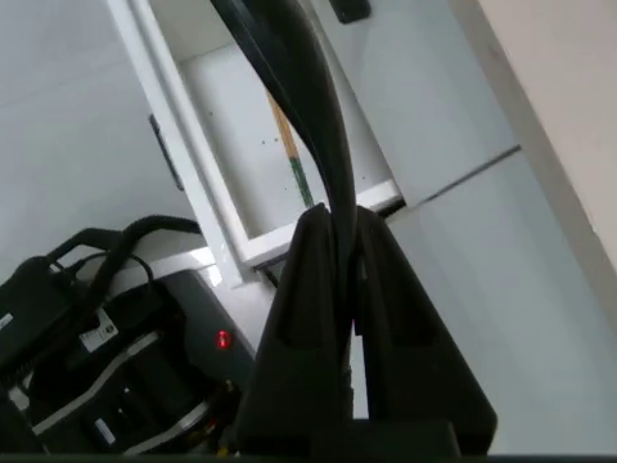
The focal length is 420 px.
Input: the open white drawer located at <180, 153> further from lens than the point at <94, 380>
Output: No
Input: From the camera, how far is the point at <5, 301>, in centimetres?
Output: ~62.4 centimetres
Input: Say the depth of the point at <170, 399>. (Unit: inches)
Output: ~27.5 inches
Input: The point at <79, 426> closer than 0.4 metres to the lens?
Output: No
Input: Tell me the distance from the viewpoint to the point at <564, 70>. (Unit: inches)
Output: ~6.1 inches
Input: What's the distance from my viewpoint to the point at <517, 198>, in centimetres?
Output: ~20.7 centimetres
